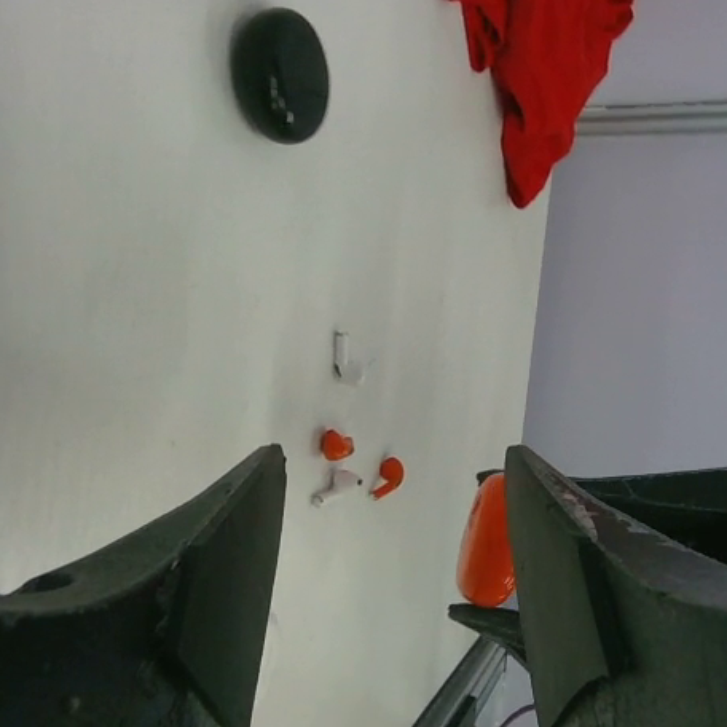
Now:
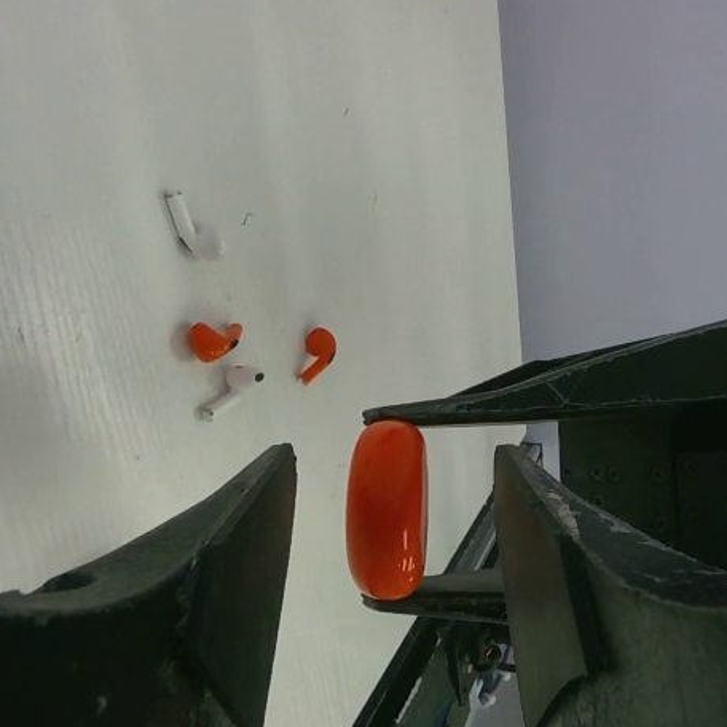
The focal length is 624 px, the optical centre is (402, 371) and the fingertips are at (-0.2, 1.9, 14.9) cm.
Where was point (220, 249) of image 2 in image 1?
[360, 380]
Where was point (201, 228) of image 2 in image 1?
[352, 362]
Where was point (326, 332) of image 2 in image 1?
[397, 462]
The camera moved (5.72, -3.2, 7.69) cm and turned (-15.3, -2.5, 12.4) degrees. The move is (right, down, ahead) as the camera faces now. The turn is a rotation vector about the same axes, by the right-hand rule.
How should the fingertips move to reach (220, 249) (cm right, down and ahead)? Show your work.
Same point in image 1: (360, 380)
Lens distortion: small
Without the rotation = (360, 380) rotated by (15.3, 2.5, -12.4) degrees = (371, 218)
Parallax in x = 371 - 220 = 151 px
Pixels from centre = 371 - 402 = -31 px
Depth = (focal length × move right - pixels from centre × move ahead) / parallax = (624 × 5.72 - (-31) × 7.69) / 151 = (3569.28 - (-238.39)) / 151 = 3807.67 / 151 = 25.2 cm
Right of the camera = (x - centre x) × depth / focal length = (220 - 402) × 25.2 / 624 = -7.3 cm
Down from the camera = (y - centre y) × depth / focal length = (249 - 371) × 25.2 / 624 = -4.9 cm
Offset = (right, down, depth) - fingertips = (-7.3, -4.9, 25.2) - (-0.2, 1.9, 14.9) = (-7.1, -6.8, 10.3) cm
Is that point where the fingertips would close? no
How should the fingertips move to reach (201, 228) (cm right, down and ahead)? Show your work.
Same point in image 1: (352, 362)
Lens distortion: small
Without the rotation = (352, 362) rotated by (15.3, 2.5, -12.4) degrees = (359, 201)
Parallax in x = 359 - 201 = 158 px
Pixels from centre = 359 - 402 = -43 px
Depth = (focal length × move right - pixels from centre × move ahead) / parallax = (624 × 5.72 - (-43) × 7.69) / 158 = (3569.28 - (-330.67)) / 158 = 3899.95 / 158 = 24.7 cm
Right of the camera = (x - centre x) × depth / focal length = (201 - 402) × 24.7 / 624 = -8.0 cm
Down from the camera = (y - centre y) × depth / focal length = (228 - 371) × 24.7 / 624 = -5.7 cm
Offset = (right, down, depth) - fingertips = (-8.0, -5.7, 24.7) - (-0.2, 1.9, 14.9) = (-7.8, -7.6, 9.8) cm
Is that point where the fingertips would close? no
